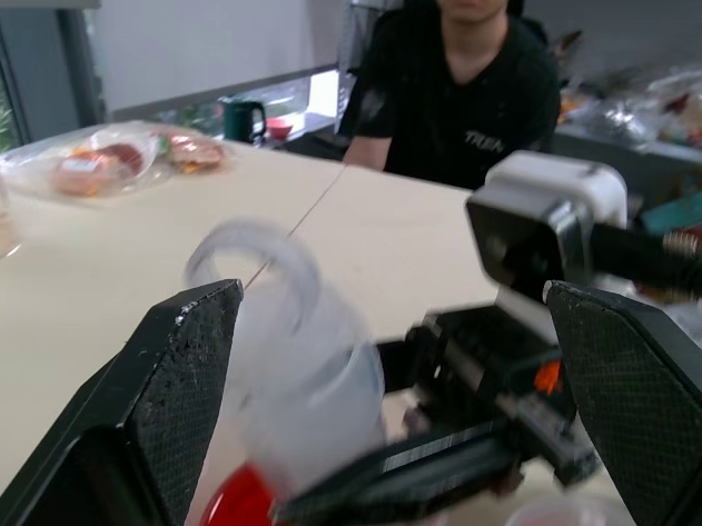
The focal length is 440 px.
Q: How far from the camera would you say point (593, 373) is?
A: Around 3.2 inches.
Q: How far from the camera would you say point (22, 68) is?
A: Around 32.8 inches.
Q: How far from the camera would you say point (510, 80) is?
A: Around 34.0 inches.
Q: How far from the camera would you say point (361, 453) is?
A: Around 4.6 inches.
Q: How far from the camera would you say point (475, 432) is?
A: Around 5.3 inches.
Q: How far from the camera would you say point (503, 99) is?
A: Around 34.3 inches.
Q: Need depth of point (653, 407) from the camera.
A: Around 2.6 inches.
